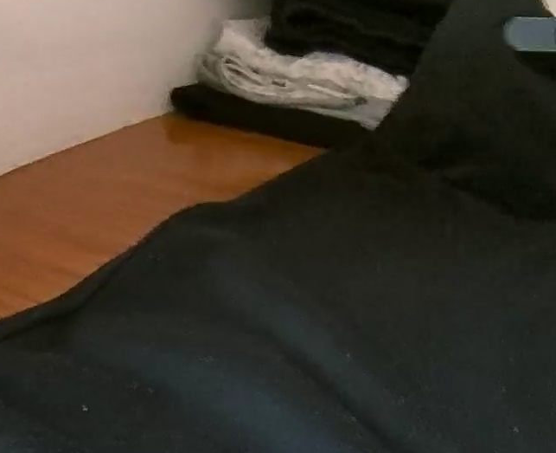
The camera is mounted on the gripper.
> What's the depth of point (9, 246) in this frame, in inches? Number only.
12.0
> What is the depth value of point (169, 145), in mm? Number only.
471
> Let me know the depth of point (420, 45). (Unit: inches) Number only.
20.3
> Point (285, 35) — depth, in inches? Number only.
21.8
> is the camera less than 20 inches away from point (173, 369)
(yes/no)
Yes
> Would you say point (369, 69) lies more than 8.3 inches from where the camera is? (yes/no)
Yes
